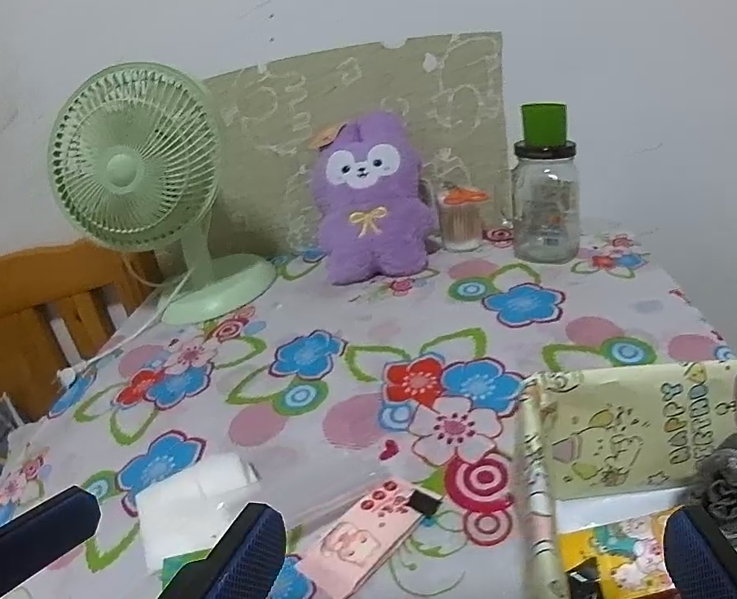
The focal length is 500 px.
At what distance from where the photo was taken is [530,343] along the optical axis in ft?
1.410

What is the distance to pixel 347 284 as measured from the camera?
616mm

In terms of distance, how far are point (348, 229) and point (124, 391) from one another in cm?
31.7

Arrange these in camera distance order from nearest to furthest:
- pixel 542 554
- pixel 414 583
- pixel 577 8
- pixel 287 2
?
pixel 542 554 < pixel 414 583 < pixel 577 8 < pixel 287 2

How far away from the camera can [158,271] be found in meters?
0.799

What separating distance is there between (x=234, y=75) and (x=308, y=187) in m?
0.205

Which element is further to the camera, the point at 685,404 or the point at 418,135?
the point at 418,135

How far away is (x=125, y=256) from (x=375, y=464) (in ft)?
1.958

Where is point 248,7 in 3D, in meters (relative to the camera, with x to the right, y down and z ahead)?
(-0.187, -0.410, 0.610)

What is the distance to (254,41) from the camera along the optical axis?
63.2 cm

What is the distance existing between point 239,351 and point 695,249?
2.254 feet

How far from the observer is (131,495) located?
0.353 meters

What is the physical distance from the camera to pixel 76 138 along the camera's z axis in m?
0.474

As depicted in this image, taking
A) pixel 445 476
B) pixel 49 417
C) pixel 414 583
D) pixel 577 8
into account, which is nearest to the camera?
pixel 414 583

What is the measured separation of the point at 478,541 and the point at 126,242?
1.640 ft

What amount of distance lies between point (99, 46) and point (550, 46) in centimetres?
66.8

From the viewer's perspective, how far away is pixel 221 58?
0.645m

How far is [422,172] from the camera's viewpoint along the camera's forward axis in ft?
2.273

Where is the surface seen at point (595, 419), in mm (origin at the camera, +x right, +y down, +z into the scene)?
(113, 59, 228)

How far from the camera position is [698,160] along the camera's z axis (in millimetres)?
618

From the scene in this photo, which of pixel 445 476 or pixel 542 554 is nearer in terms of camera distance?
pixel 542 554

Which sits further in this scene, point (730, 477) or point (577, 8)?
point (577, 8)

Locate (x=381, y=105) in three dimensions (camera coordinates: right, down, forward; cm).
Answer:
(0.8, -26.7, 65.8)
